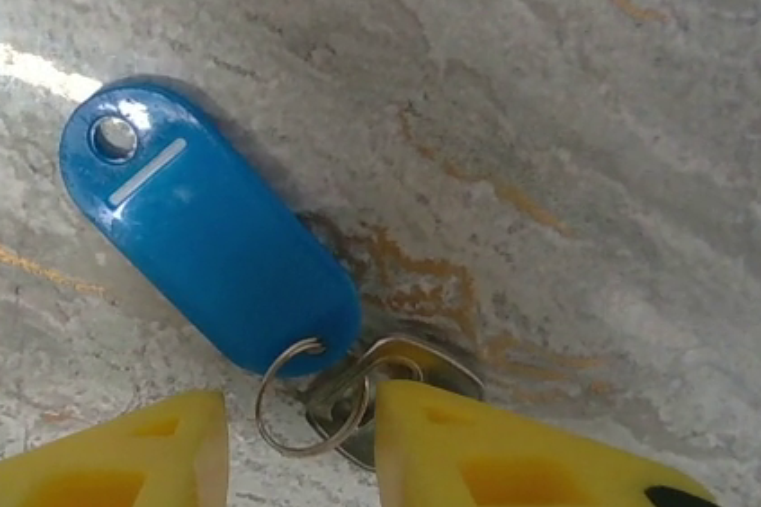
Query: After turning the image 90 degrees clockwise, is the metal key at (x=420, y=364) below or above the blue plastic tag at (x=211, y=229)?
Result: below
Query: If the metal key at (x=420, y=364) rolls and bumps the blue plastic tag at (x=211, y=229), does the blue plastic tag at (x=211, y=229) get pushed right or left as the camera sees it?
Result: left
